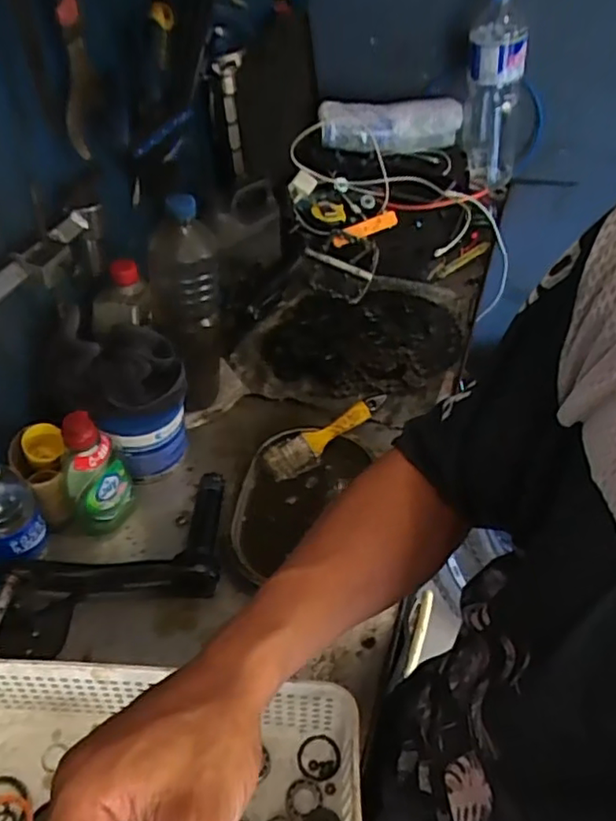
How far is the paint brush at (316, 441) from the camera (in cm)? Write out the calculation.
Edge pixels: (262, 459), (385, 398)
True size across the view ≈ 16.2 cm
Size in pixels = √((385 - 262)² + (459 - 398)²) = 137 px
Focal length ≈ 610 px
Distance from the camera = focal length × true size / size in pixels = 610 × 16.2 / 137 = 72.1 cm
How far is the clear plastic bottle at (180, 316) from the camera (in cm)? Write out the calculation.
Edge pixels: (184, 194), (188, 412)
True size across the view ≈ 25.2 cm
Size in pixels = √((188 - 184)² + (412 - 194)²) = 218 px
Distance from the camera = focal length × true size / size in pixels = 610 × 25.2 / 218 = 70.5 cm
